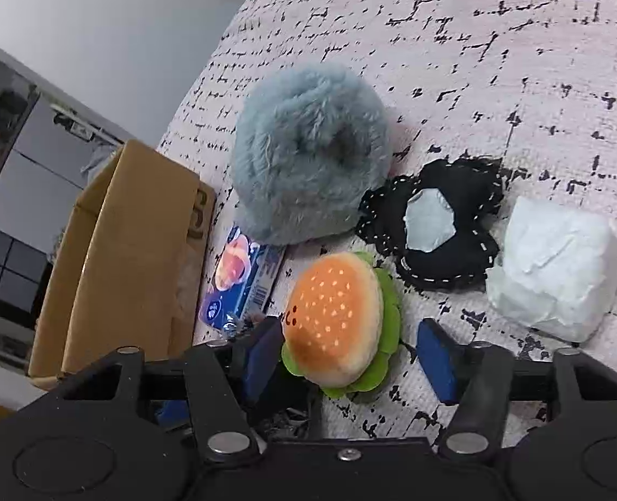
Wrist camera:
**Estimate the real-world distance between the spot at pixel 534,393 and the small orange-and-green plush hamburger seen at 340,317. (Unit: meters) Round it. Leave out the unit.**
0.07

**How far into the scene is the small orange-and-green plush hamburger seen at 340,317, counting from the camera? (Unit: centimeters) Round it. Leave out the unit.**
14

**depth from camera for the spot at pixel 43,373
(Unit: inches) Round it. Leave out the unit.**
12

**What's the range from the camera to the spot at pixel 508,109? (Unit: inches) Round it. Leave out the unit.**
6

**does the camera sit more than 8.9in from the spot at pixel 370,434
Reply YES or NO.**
NO

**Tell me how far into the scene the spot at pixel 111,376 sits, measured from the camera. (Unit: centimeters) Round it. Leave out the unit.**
8

